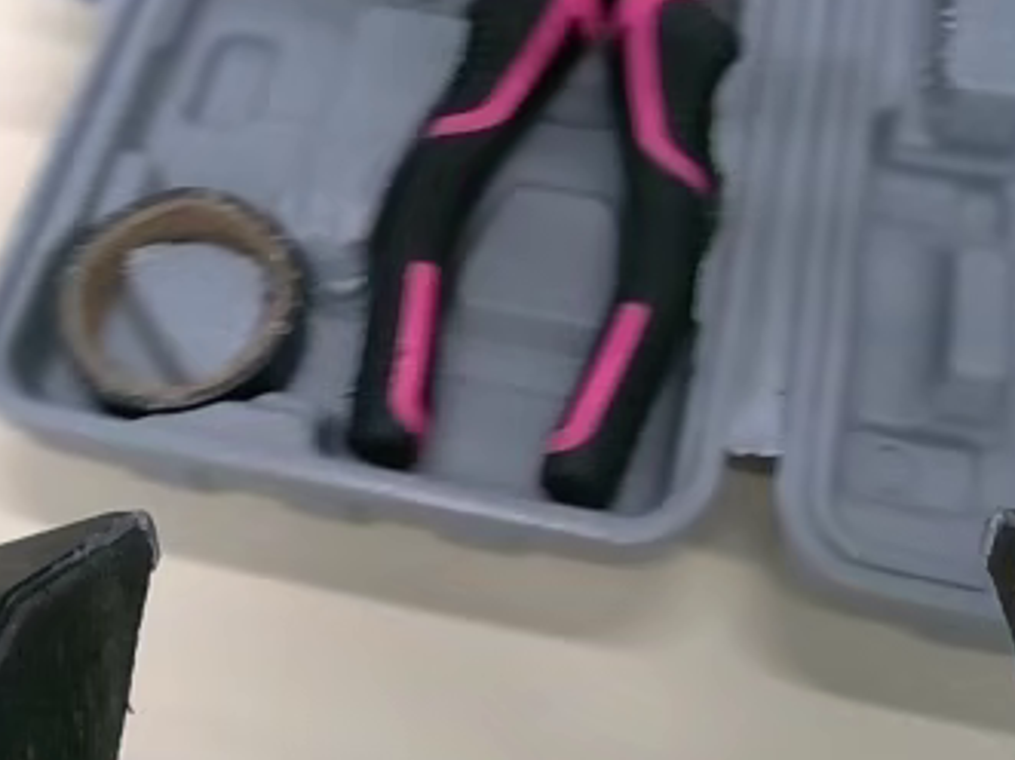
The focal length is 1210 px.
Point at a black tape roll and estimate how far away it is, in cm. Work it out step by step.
Location: (191, 216)
Endpoints: (60, 324), (306, 275)
Span in pixels = √((306 − 60)² + (324 − 275)²) = 251 px
True span ≈ 4.1 cm
Distance from the camera = focal length × true span / span in pixels = 1210 × 4.1 / 251 = 19.8 cm
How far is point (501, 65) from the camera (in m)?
0.214
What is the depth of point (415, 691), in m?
0.186
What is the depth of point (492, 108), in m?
0.211
